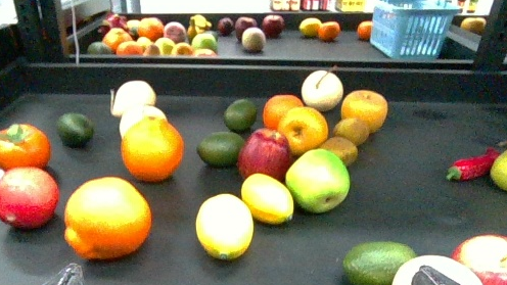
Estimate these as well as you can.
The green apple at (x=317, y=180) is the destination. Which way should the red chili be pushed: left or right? left
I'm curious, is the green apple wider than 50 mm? yep
